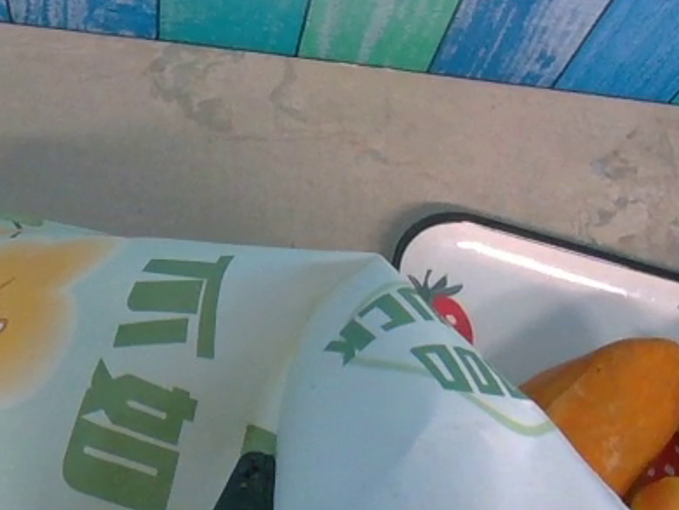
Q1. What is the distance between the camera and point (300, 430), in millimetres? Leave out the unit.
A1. 88

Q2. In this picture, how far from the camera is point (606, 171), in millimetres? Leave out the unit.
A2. 461

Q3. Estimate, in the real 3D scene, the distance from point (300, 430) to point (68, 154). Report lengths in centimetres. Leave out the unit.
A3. 32.9

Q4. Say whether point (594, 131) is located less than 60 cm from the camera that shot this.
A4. yes

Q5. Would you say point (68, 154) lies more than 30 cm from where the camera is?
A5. yes

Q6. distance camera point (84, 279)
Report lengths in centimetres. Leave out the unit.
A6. 14.5

